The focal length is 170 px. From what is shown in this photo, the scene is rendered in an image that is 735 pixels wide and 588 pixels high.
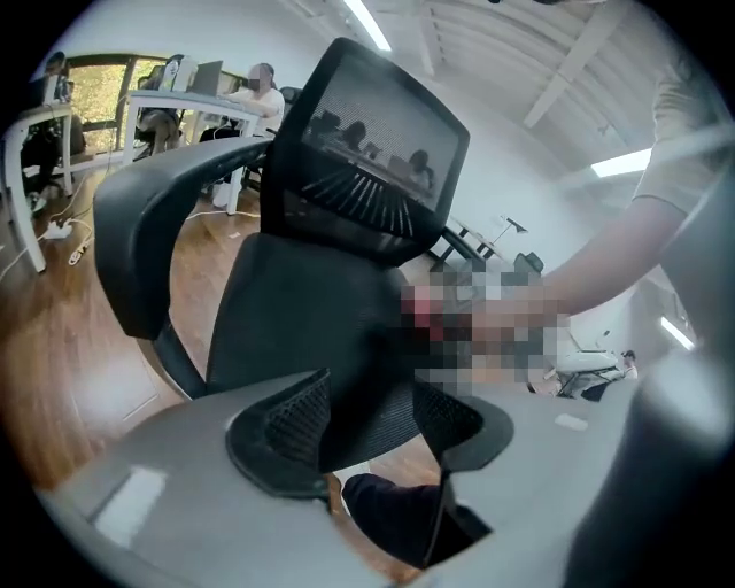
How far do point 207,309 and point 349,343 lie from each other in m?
0.668

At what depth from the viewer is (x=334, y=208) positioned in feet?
1.219

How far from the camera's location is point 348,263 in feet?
1.491

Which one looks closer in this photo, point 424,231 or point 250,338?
point 250,338

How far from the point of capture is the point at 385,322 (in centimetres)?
36.6

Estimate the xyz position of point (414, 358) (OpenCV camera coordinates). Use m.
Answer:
(0.090, 0.139, 0.326)

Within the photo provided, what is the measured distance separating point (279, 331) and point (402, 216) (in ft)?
1.282

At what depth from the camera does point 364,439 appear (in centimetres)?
18.1

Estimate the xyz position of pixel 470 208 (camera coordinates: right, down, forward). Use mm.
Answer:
(1550, -1237, 2294)

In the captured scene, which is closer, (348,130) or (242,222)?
(348,130)

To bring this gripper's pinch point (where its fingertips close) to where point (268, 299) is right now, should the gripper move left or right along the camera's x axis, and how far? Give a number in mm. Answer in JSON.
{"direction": "left", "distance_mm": 173}

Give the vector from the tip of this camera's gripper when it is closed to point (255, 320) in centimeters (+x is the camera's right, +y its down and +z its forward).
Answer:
(-17.3, -0.7, 11.5)

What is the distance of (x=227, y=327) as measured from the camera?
0.643 ft

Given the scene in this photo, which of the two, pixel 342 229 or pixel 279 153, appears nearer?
pixel 279 153

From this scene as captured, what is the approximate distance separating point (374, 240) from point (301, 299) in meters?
0.271

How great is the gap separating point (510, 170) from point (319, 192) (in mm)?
3006

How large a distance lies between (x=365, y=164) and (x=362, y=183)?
0.042m

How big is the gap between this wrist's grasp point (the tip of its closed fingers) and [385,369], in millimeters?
189

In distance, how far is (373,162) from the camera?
0.342m

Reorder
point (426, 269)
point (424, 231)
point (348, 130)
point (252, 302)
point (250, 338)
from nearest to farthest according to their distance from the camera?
1. point (250, 338)
2. point (252, 302)
3. point (348, 130)
4. point (424, 231)
5. point (426, 269)

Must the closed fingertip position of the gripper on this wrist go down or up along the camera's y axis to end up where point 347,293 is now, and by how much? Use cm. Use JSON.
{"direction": "up", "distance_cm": 4.4}

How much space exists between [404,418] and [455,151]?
66.7 centimetres

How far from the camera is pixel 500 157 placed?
177.9 cm

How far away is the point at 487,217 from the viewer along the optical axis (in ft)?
7.319

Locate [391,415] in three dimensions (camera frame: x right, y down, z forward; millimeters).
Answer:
(33, 186, 221)

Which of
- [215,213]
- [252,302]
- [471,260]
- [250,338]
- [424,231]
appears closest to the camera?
[250,338]

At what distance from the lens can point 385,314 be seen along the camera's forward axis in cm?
38.5
